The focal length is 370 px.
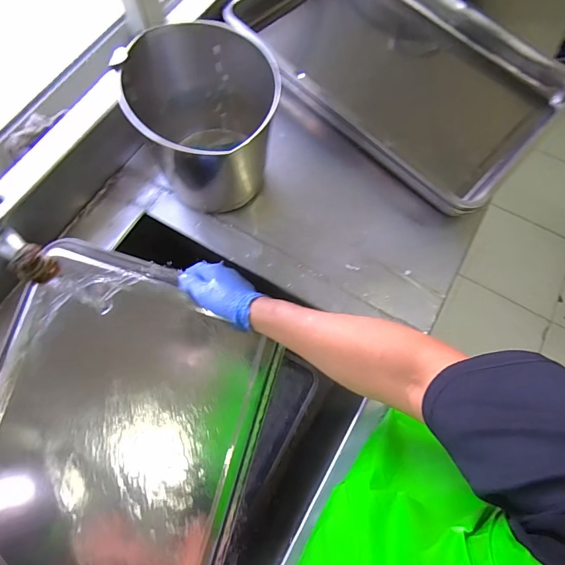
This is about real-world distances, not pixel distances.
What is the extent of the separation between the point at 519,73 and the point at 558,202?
46.35 inches

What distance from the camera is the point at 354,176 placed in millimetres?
693

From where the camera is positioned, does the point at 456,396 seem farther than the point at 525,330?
No

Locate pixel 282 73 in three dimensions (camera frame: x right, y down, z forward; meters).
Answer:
(-0.001, -0.366, 0.651)

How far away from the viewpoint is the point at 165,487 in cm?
50.5

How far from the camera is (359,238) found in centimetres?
63.1

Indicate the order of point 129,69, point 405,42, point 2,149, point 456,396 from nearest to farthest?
point 456,396
point 129,69
point 2,149
point 405,42

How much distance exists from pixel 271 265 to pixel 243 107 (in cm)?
25.8

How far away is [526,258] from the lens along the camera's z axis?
4.944ft

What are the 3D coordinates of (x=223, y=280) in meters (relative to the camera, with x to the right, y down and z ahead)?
(-0.081, -0.003, 0.519)

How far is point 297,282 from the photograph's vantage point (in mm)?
612

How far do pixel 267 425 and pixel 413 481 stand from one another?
0.547 m

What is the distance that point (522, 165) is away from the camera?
1.663 metres

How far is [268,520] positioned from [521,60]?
104.5 cm

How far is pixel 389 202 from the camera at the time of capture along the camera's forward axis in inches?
26.34

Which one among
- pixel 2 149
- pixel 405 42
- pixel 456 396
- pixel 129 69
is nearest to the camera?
pixel 456 396

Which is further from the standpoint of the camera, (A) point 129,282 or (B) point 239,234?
(B) point 239,234

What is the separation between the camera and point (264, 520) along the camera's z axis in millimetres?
784

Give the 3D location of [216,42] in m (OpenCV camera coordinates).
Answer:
(-0.096, -0.346, 0.537)

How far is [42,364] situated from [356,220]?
20.34 inches

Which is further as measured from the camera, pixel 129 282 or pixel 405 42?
pixel 405 42

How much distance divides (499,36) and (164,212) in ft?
2.326

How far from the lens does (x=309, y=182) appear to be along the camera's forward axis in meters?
0.669
